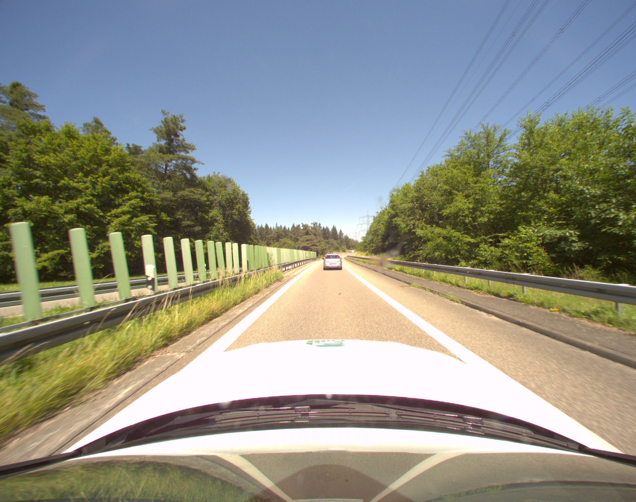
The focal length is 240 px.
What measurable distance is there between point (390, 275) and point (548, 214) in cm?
851

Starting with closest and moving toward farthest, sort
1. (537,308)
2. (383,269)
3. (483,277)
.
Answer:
1. (537,308)
2. (483,277)
3. (383,269)

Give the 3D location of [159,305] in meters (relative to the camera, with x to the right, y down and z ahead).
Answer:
(-2.99, 1.03, 4.58)

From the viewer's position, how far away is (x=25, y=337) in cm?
259

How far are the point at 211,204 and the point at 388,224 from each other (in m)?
29.3

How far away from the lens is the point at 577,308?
4.65 m

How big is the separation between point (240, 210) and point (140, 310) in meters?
32.1

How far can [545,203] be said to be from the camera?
1210 cm

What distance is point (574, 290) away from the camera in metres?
4.63

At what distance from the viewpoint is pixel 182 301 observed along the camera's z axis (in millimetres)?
5255

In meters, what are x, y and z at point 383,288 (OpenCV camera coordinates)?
(2.70, 1.54, 9.77)

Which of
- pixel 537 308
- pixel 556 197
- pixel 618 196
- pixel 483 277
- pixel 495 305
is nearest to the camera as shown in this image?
pixel 537 308

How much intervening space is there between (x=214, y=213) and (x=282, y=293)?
28364mm

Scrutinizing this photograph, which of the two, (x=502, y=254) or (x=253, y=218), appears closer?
(x=502, y=254)

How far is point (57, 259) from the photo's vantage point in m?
21.3

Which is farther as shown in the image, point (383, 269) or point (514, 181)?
point (383, 269)

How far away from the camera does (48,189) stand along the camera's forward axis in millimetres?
24194

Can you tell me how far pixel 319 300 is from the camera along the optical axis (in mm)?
7486

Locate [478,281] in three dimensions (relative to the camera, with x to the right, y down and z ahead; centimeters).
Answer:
(611, 115, 893)

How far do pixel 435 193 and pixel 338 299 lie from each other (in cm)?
1867

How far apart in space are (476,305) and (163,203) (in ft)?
108

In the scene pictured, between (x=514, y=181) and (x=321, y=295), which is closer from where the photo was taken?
(x=321, y=295)

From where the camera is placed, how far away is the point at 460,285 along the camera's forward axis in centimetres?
873
